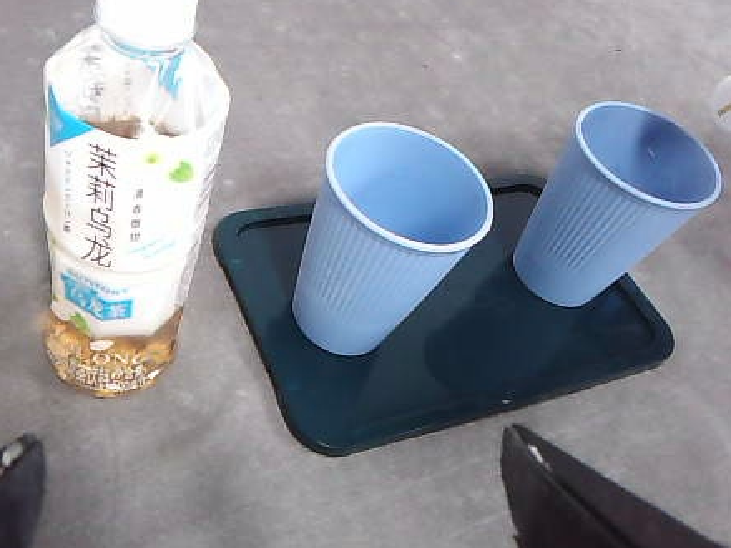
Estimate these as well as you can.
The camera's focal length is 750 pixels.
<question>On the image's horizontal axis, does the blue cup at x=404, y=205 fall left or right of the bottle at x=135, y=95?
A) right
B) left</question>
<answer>A</answer>
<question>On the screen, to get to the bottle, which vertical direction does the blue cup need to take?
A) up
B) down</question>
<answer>A</answer>
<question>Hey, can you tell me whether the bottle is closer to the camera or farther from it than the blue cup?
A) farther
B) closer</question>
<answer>B</answer>
